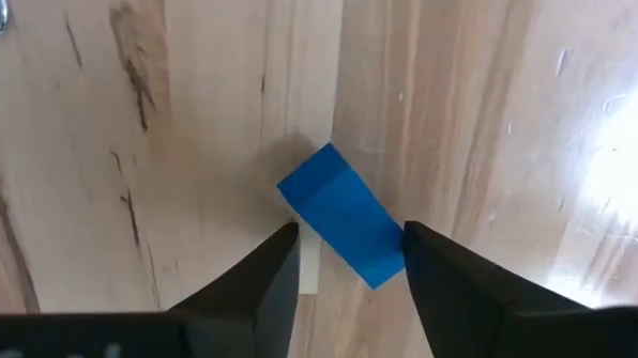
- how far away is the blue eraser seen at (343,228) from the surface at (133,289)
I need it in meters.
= 0.070
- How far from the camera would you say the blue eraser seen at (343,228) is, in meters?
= 0.094
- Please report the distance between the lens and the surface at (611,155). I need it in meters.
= 0.108
